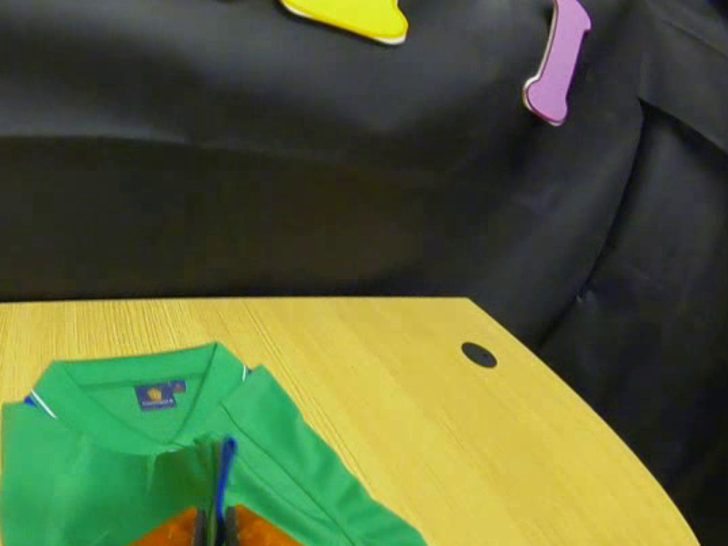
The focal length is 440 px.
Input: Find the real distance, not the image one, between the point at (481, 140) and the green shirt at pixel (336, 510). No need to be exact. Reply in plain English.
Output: Somewhere around 469 millimetres.
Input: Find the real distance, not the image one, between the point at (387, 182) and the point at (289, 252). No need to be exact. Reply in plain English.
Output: Somewhere around 134 millimetres.
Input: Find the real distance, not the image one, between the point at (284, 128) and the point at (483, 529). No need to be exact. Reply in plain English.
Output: Somewhere around 390 millimetres.
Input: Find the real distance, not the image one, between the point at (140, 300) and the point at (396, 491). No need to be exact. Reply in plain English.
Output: Somewhere around 299 millimetres.
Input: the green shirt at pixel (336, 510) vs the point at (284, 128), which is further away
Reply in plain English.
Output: Probably the point at (284, 128).
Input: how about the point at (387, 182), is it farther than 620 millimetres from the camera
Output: Nope.
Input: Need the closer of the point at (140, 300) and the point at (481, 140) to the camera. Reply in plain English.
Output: The point at (140, 300) is closer to the camera.
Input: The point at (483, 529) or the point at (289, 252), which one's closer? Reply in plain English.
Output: The point at (483, 529), it seems.
